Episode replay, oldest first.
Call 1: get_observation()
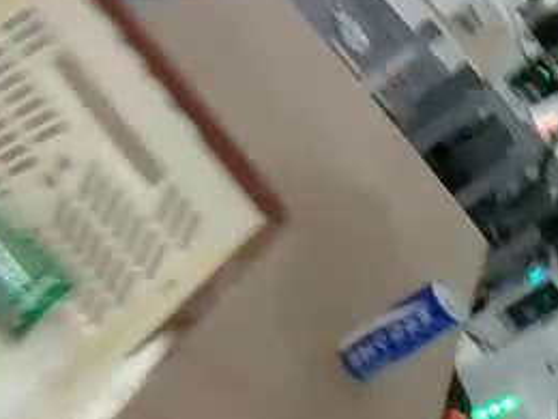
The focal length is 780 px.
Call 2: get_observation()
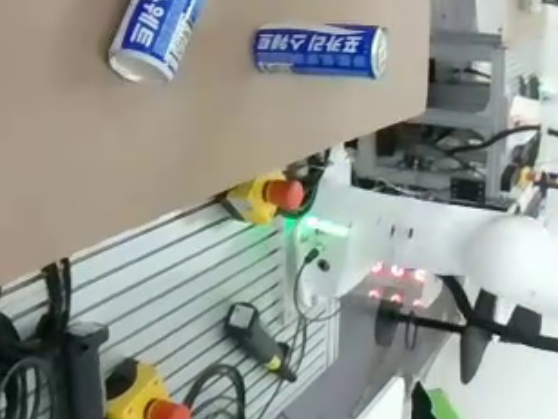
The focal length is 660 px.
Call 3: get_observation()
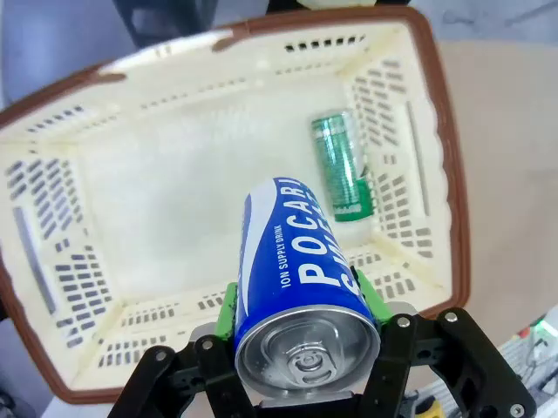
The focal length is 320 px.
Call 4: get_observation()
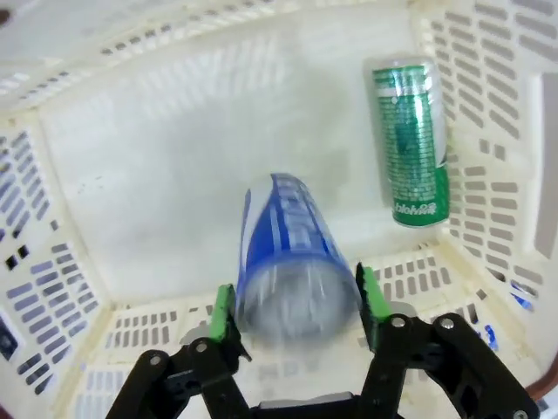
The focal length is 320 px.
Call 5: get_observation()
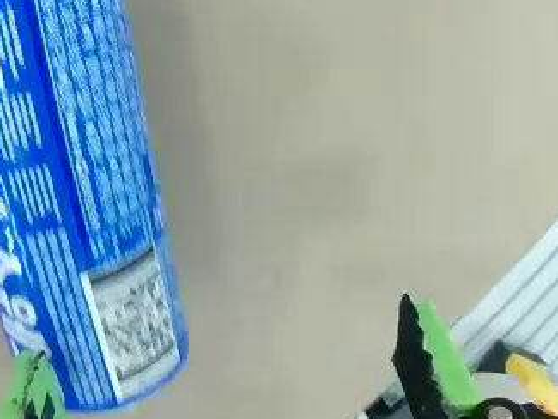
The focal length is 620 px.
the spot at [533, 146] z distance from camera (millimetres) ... 248
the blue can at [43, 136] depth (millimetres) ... 126
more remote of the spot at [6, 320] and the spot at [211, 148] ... spot at [211, 148]
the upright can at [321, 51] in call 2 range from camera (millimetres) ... 618
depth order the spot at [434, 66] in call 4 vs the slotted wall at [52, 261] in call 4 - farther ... slotted wall at [52, 261] in call 4
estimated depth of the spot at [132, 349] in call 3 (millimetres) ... 287
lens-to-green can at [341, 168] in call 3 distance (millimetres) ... 360
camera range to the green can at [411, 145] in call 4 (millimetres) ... 222
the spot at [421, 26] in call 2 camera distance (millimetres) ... 1076
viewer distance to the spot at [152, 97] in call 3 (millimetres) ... 277
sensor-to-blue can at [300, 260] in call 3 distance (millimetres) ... 118
